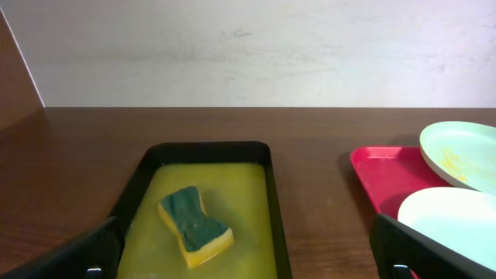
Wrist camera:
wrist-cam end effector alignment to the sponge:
Left 4.6 centimeters / down 13.3 centimeters
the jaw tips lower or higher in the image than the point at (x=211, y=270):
Higher
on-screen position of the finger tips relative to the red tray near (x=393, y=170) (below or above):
Below
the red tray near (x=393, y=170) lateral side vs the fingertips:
Right
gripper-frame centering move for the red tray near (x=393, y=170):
Right 22.9 centimeters / down 14.6 centimeters
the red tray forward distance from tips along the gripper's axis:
26.5 centimeters
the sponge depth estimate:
26.3 centimeters
